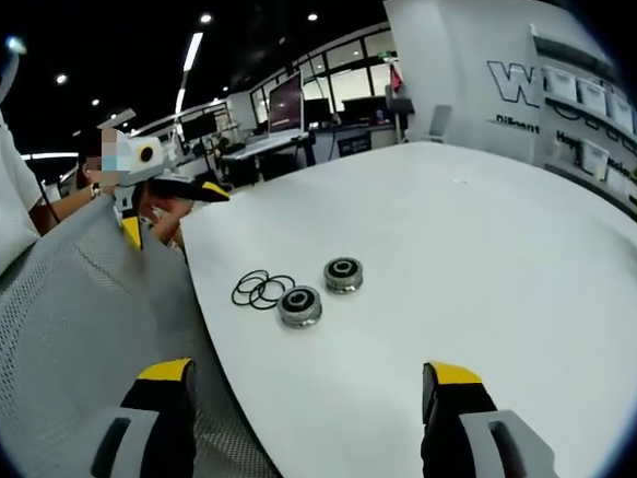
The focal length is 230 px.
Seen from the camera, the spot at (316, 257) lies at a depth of 0.298 m.
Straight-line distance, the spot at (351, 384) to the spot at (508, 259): 0.253 m.
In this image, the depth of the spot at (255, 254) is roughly 0.327 m.
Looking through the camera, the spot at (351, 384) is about 0.148 m away.
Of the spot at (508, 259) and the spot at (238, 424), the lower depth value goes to the spot at (238, 424).
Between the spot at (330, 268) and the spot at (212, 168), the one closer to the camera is the spot at (330, 268).
